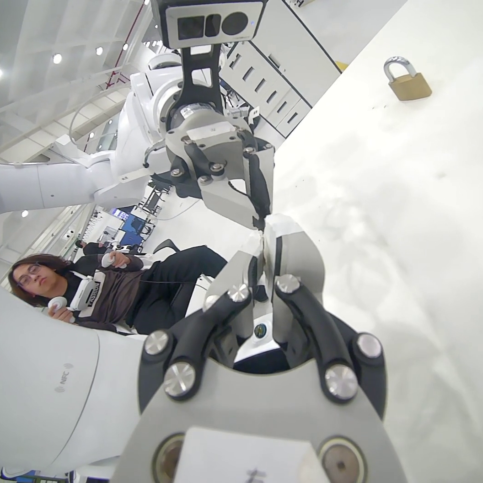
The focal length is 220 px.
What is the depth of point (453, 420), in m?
0.13
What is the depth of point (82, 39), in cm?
395.2
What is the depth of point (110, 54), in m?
5.02
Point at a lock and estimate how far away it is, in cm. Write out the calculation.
Position in the image: (409, 83)
Edge pixels: (391, 89), (416, 72)
Size in pixels = √((416 − 391)² + (89 − 72)²) = 30 px
Physical size ≈ 3.5 cm
Distance from the camera = focal length × physical size ÷ size in pixels = 220 × 3.5 ÷ 30 = 25.7 cm
